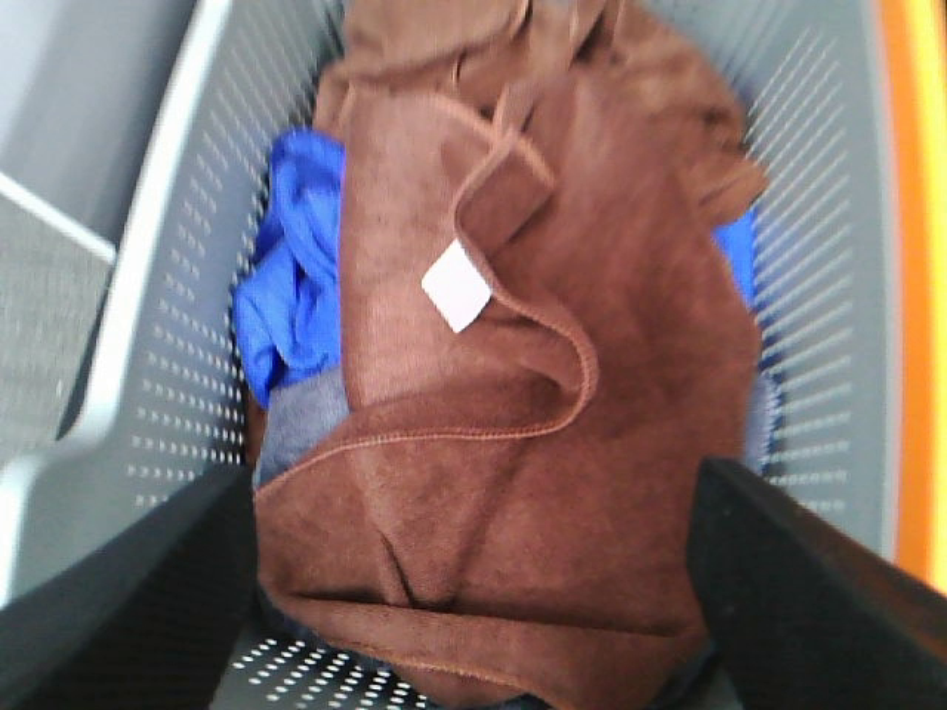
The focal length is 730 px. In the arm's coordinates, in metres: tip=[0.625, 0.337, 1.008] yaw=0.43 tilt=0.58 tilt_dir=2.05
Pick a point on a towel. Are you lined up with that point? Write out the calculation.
Towel: pixel (503, 443)
Going straight down, the gripper lands at: (473, 497)
Error right in the image ≈ 0.011 m
Error up in the image ≈ 0.020 m
Image right, in the arm's axes = (cos(yaw), sin(yaw)) = (cos(0.43), sin(0.43)) = (0.909, 0.417)
Image up, in the arm's axes = (-sin(yaw), cos(yaw)) = (-0.417, 0.909)
Move = error right * image right + error up * image up = 0.011 * (0.909, 0.417) + 0.020 * (-0.417, 0.909) = (0.002, 0.023) m
Goal = tip + move = (0.625, 0.337) + (0.002, 0.023) = (0.627, 0.360) m
Length of the move = sqrt(0.002^2 + 0.023^2) = 0.023 m
Lined up (within 0.02 m)? 0.023 >= 0.02, so no
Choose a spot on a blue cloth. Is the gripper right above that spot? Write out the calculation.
Blue cloth: pixel (296, 283)
Going straight down, the gripper lands at: (473, 497)
Error right in the image ≈ -0.088 m
Error up in the image ≈ 0.099 m
Image right, in the arm's axes = (cos(yaw), sin(yaw)) = (cos(0.43), sin(0.43)) = (0.909, 0.417)
Image up, in the arm's axes = (-sin(yaw), cos(yaw)) = (-0.417, 0.909)
Move = error right * image right + error up * image up = -0.088 * (0.909, 0.417) + 0.099 * (-0.417, 0.909) = (-0.121, 0.053) m
Goal = tip + move = (0.625, 0.337) + (-0.121, 0.053) = (0.504, 0.390) m
Length of the move = sqrt((-0.121)^2 + 0.053^2) = 0.132 m
Lined up (within 0.02 m)? 0.132 >= 0.02, so no
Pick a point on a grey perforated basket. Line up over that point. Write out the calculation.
Grey perforated basket: pixel (178, 296)
Going straight down, the gripper lands at: (473, 497)
Error right in the image ≈ -0.117 m
Error up in the image ≈ 0.076 m
Image right, in the arm's axes = (cos(yaw), sin(yaw)) = (cos(0.43), sin(0.43)) = (0.909, 0.417)
Image up, in the arm's axes = (-sin(yaw), cos(yaw)) = (-0.417, 0.909)
Move = error right * image right + error up * image up = -0.117 * (0.909, 0.417) + 0.076 * (-0.417, 0.909) = (-0.138, 0.020) m
Goal = tip + move = (0.625, 0.337) + (-0.138, 0.020) = (0.487, 0.357) m
Length of the move = sqrt((-0.138)^2 + 0.020^2) = 0.139 m
Already lined up (within 0.02 m)? 0.139 >= 0.02, so no
